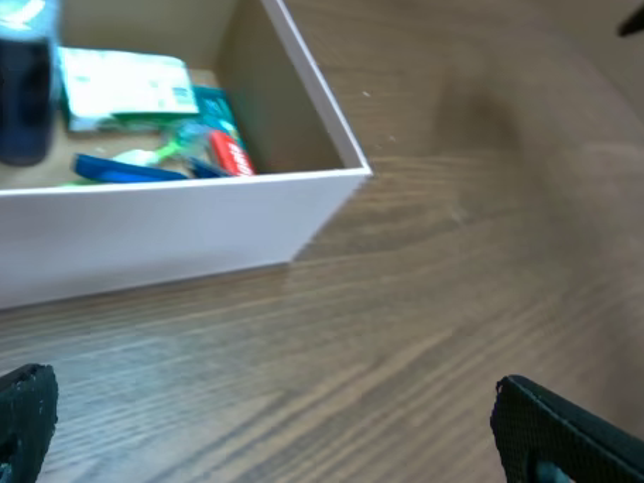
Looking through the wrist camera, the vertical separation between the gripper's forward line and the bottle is 7.4 centimeters up.
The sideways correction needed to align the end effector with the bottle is 11.6 centimeters left.
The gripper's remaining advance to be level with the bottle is 15.4 centimeters.
